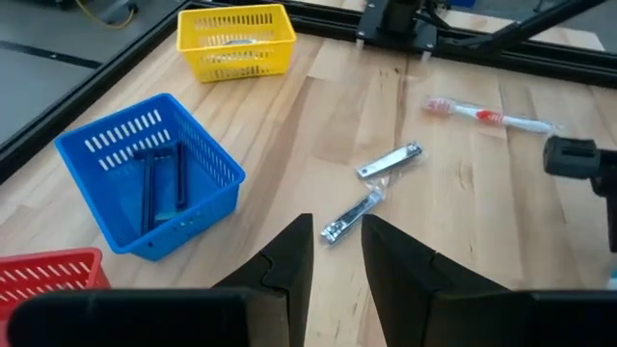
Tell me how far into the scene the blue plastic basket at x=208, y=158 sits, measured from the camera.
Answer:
~31.3 centimetres.
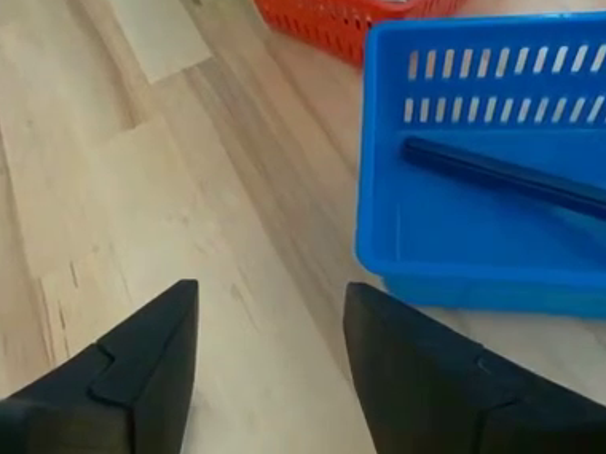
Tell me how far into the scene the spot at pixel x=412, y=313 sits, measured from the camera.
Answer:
~9.2 centimetres.
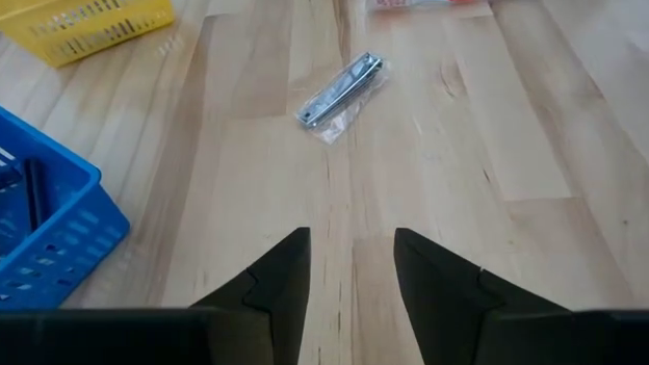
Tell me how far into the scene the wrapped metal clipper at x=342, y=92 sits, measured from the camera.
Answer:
~25.4 centimetres.
